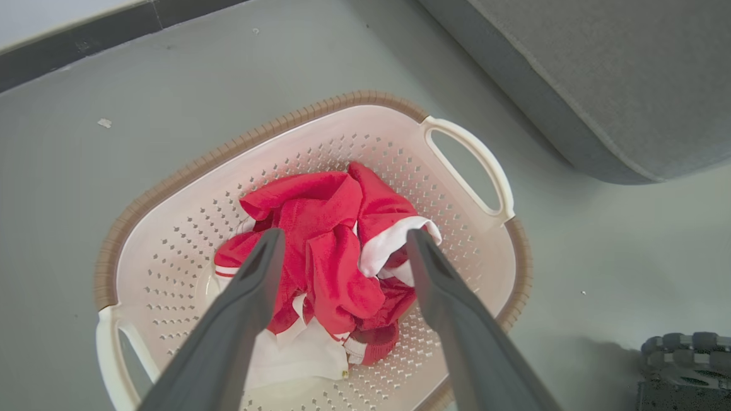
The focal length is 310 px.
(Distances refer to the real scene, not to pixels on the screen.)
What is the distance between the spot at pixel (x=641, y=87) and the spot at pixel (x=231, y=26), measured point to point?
roughly 21.3 in
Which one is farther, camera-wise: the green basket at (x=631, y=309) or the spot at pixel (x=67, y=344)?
not in view
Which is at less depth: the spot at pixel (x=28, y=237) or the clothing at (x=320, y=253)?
the clothing at (x=320, y=253)
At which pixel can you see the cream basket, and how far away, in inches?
(x=169, y=227), 9.0 in
